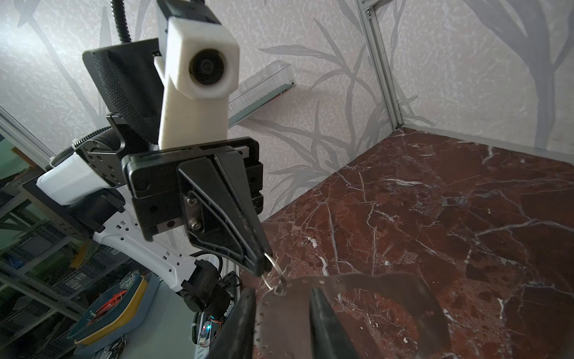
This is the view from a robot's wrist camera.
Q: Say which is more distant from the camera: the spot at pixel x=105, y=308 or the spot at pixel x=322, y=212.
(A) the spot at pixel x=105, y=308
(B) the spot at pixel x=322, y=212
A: (A)
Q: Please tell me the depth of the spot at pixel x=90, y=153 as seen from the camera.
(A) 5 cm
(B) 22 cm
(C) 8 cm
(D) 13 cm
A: (B)
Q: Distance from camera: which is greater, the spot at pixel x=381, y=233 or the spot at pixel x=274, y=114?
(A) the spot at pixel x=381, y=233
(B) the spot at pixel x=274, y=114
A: (B)
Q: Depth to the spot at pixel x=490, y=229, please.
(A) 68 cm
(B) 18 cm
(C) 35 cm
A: (C)
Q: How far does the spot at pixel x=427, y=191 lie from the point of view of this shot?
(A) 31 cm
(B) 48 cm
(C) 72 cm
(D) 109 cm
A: (B)
